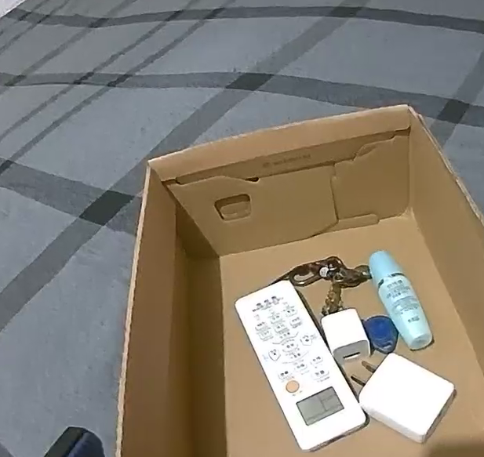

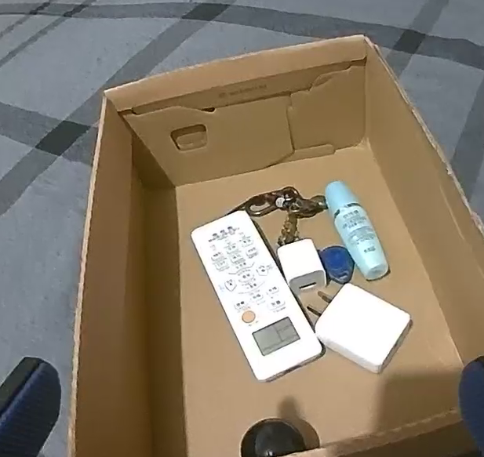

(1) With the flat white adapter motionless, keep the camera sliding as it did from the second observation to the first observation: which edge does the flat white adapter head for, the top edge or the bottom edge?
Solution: the bottom edge
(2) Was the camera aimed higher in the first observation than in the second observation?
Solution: yes
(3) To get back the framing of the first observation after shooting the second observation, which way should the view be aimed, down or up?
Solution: up
